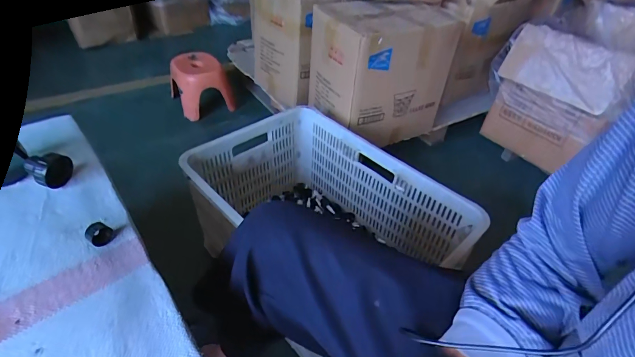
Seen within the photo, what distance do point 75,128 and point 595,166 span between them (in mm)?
879

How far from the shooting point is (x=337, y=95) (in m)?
1.190

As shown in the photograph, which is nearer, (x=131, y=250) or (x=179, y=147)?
(x=131, y=250)

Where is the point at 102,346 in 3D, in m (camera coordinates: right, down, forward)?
(-0.249, 0.195, 0.400)

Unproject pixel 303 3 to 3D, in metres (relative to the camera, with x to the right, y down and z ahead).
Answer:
(-0.053, -0.681, 1.348)

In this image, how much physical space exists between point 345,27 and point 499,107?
678 millimetres

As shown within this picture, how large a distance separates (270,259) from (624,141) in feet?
1.283

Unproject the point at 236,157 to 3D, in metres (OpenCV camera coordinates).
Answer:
(-0.236, -0.062, 1.014)

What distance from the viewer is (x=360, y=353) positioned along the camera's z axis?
0.418m

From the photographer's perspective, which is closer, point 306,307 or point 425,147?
point 306,307

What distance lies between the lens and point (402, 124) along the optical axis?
1267mm

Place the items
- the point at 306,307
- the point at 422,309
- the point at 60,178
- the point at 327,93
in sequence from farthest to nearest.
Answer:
the point at 327,93
the point at 60,178
the point at 306,307
the point at 422,309

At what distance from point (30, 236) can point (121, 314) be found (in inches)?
8.70

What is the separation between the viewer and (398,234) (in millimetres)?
988

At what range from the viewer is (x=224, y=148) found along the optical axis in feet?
3.137

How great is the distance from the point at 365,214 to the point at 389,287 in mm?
649

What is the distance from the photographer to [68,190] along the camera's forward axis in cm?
60.1

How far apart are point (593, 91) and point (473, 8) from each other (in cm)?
49.9

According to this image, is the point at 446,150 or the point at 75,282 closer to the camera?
the point at 75,282

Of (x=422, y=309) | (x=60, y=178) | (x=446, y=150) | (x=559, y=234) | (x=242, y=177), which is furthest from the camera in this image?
(x=446, y=150)

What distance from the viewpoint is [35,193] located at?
1.922 feet

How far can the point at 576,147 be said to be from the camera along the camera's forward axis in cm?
117.6

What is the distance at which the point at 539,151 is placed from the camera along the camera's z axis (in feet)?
4.163
